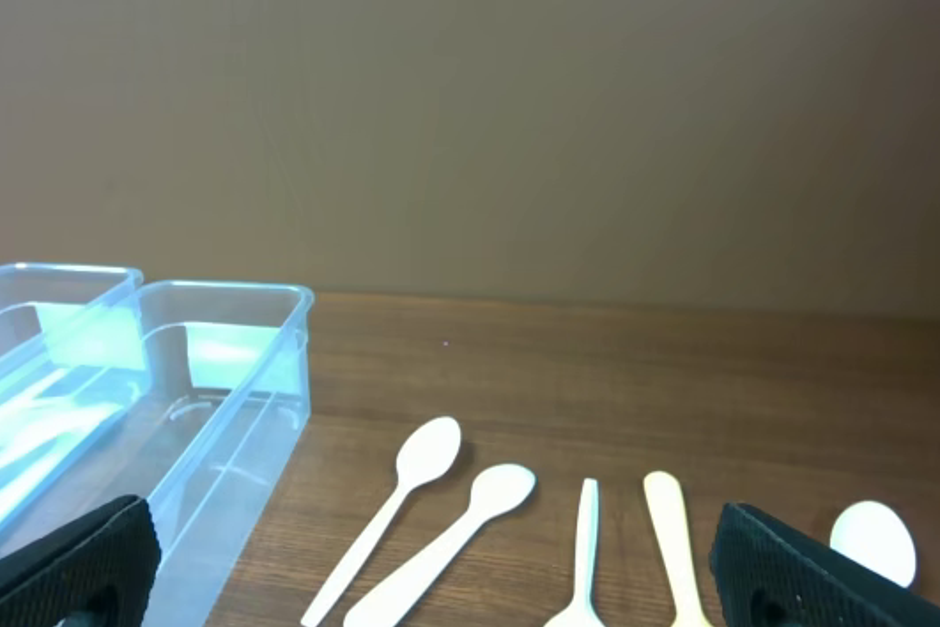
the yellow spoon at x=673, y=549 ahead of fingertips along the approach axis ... 16.6 cm.
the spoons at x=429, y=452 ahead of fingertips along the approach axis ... 23.9 cm.
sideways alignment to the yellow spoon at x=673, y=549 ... 13.3 cm to the right.
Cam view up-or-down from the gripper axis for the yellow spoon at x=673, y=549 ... Down.
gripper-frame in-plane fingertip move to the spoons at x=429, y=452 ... 0.5 cm to the left, 17.0 cm down.
